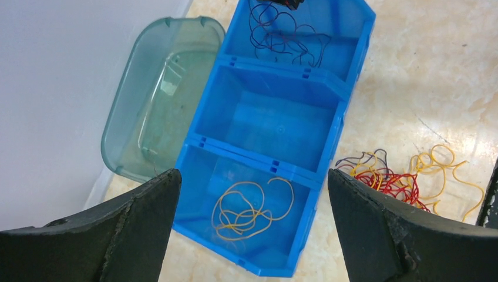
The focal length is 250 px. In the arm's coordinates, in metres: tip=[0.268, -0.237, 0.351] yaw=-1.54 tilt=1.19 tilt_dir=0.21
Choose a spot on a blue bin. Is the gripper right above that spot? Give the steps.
Blue bin: at (213, 167)
Where the gripper would land: (329, 200)
Error right in the image: about -0.226 m
Error up in the image: about 0.071 m
Image right, in the arm's axes = (cos(yaw), sin(yaw)) = (cos(-1.54), sin(-1.54)) = (0.031, -1.000)
Image up, in the arm's axes = (-sin(yaw), cos(yaw)) = (1.000, 0.031)
Move = error right * image right + error up * image up = -0.226 * (0.031, -1.000) + 0.071 * (1.000, 0.031) = (0.064, 0.228) m
New position = tip + move = (0.268, -0.237) + (0.064, 0.228) = (0.332, -0.009) m
Distance to move = sqrt(0.064^2 + 0.228^2) = 0.237 m
Lined up (within 0.02 m)? 0.237 >= 0.02, so no
